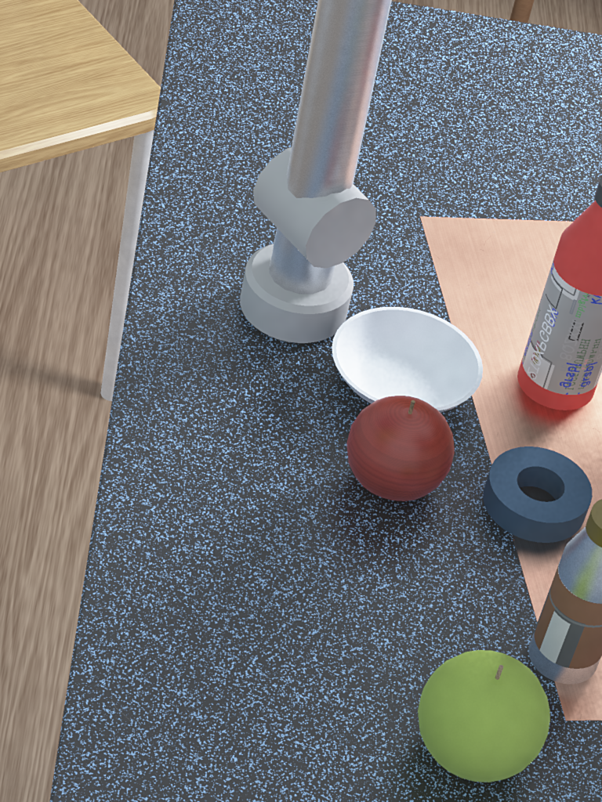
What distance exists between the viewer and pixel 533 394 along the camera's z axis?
145.5 centimetres

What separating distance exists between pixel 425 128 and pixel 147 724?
644mm

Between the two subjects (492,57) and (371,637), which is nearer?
(371,637)

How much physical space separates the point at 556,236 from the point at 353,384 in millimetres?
275

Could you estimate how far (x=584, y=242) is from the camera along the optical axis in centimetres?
136.9

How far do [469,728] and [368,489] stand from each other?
22.7 centimetres

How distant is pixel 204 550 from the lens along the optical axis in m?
1.308

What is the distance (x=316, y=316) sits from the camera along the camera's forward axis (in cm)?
144.1

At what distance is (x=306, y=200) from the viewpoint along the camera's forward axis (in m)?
1.390

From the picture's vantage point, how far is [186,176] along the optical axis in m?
1.577

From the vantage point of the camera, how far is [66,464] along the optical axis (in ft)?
8.493

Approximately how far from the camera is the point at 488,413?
56.70 inches

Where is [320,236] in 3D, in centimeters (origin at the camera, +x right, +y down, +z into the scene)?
(1.3, -10.9, 139.3)

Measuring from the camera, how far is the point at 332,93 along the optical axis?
1.330 m

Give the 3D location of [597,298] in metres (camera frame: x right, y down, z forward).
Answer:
(0.195, -0.068, 1.384)

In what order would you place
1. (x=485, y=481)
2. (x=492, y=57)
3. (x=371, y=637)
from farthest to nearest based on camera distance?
(x=492, y=57)
(x=485, y=481)
(x=371, y=637)

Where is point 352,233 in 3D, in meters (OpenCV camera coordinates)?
(0.034, -0.112, 1.412)

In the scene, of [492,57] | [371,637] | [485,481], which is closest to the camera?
[371,637]

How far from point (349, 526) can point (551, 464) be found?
0.146 metres

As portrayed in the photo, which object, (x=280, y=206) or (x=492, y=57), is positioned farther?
(x=492, y=57)

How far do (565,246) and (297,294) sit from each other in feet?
0.622

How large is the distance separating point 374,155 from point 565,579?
1.677 ft
